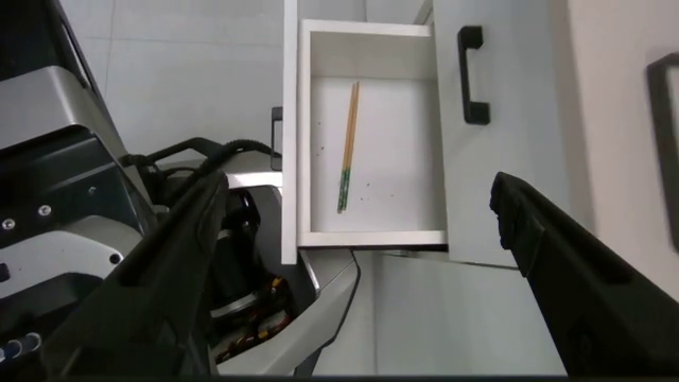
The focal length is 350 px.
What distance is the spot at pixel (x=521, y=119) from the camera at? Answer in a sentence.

Relative to the camera, the spot at pixel (x=521, y=119) sits at a depth of 11.2 inches.

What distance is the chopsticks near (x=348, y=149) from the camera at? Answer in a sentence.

Relative to the camera, the chopsticks near (x=348, y=149) sits at a depth of 24.5 inches.

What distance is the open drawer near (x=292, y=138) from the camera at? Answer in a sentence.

Relative to the camera, the open drawer near (x=292, y=138) sits at a depth of 17.4 inches.

